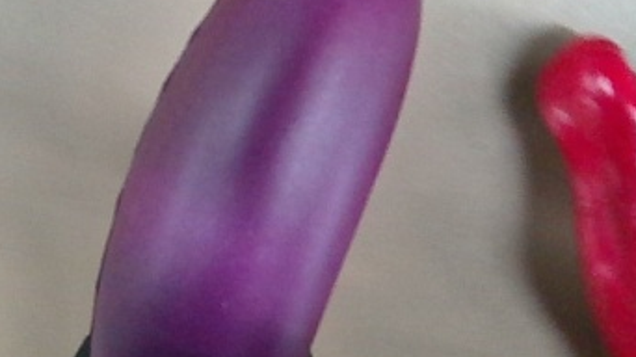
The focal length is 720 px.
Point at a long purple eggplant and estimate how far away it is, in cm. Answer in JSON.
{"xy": [268, 129], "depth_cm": 10.4}
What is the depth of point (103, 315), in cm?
12.6
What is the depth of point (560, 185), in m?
0.227
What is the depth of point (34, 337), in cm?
25.9
